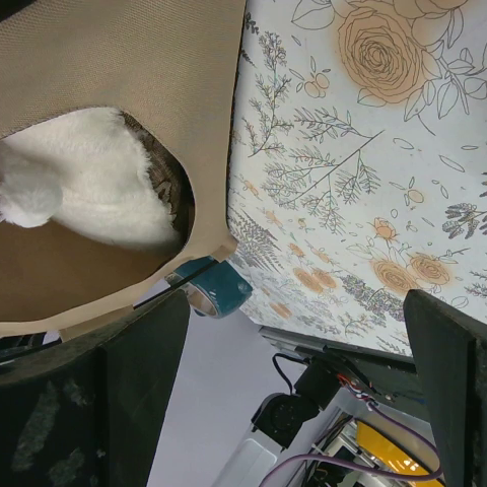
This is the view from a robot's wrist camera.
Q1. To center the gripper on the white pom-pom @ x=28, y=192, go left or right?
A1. Left.

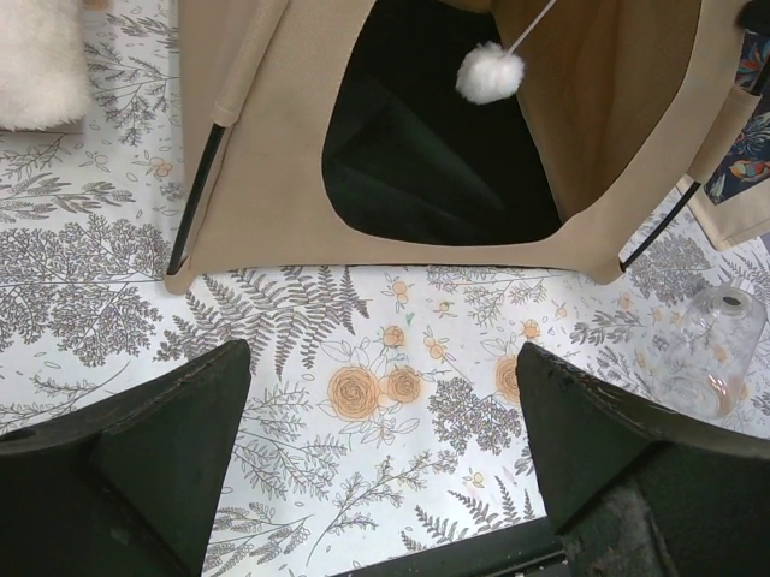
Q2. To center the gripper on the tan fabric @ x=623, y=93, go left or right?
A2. Right.

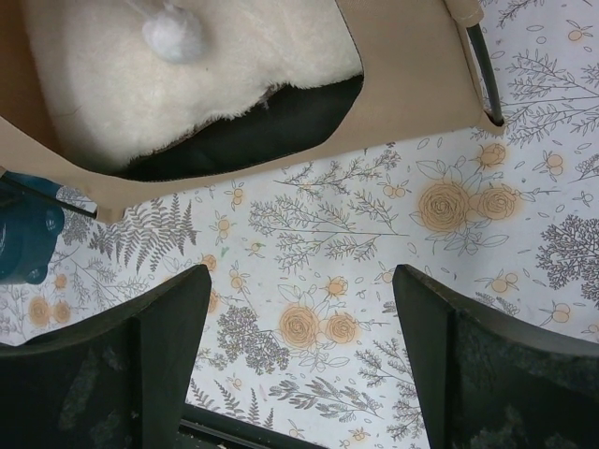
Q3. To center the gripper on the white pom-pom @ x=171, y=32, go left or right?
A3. Left.

